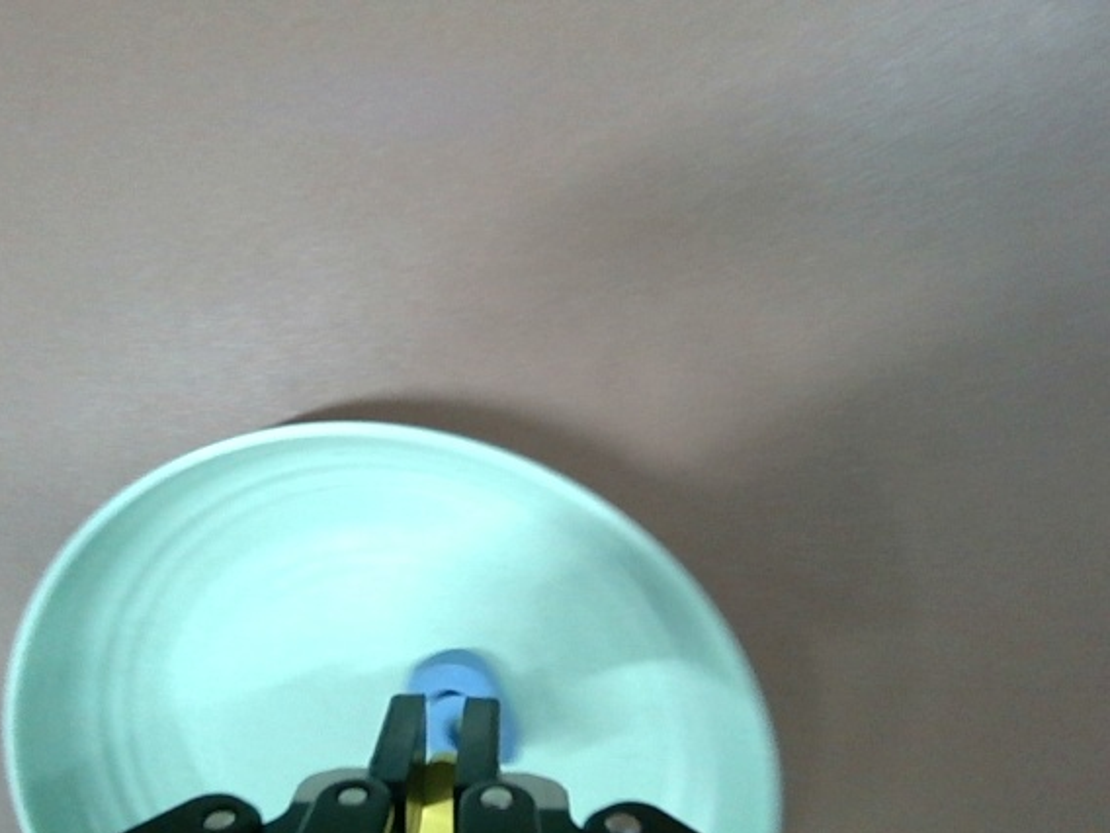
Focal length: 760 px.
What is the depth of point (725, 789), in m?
0.19
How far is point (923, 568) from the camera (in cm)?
19.1
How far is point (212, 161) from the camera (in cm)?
18.5
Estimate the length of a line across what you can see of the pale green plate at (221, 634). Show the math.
Physical size ≈ 17.8 cm
Edge pixels: (16, 643), (738, 647)
Size in pixels = √((738 − 16)² + (647 − 643)²) = 722 px
